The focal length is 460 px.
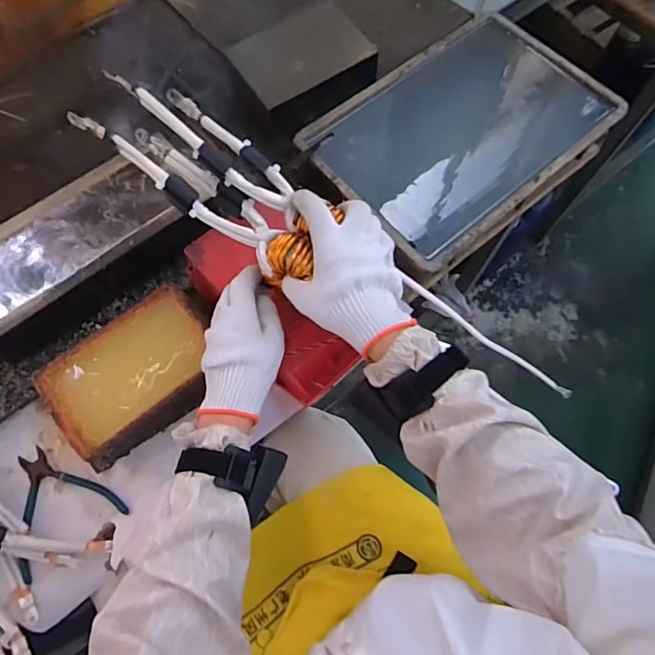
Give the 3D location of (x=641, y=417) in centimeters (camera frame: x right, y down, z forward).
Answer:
(97.5, 27.8, 143.6)

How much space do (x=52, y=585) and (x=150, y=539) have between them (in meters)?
0.287

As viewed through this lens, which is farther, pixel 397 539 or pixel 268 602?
pixel 268 602

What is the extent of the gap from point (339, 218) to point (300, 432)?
0.311 metres

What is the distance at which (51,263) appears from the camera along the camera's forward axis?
584 millimetres

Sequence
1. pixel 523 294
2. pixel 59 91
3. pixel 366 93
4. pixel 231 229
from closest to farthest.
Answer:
pixel 231 229 → pixel 366 93 → pixel 59 91 → pixel 523 294

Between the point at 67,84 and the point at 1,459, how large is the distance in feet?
2.171

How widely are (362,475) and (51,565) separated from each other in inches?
14.52

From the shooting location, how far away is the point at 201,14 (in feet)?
2.920

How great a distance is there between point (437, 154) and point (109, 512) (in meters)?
0.648

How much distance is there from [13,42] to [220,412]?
86.7 centimetres

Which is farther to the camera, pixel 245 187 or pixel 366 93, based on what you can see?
pixel 366 93

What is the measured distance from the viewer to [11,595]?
0.522m

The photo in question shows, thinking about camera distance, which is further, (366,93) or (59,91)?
(59,91)

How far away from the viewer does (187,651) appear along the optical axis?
1.071ft

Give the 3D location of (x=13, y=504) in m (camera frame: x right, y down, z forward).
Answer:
(-0.371, 0.209, 0.546)

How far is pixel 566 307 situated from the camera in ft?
5.182

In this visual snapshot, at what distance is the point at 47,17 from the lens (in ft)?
2.729

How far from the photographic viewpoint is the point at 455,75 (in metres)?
0.724

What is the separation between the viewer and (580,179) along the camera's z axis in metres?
1.379

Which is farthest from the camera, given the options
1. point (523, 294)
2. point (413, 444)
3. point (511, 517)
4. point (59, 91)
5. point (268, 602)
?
point (523, 294)

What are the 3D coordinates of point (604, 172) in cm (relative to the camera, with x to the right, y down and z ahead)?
(95.3, -53.3, 159.1)

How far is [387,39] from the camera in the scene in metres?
0.863
